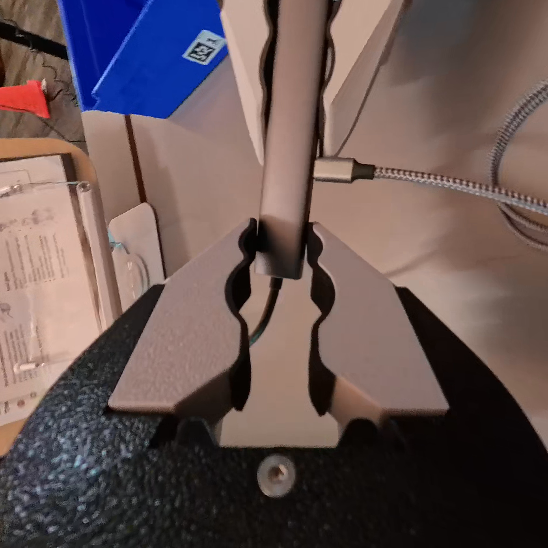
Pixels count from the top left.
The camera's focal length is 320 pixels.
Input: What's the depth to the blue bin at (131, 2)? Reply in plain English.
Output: The depth is 426 mm.
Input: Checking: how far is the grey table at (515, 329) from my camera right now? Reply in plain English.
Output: The depth is 204 mm.
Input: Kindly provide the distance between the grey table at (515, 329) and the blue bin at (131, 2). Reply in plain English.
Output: Looks like 589 mm.
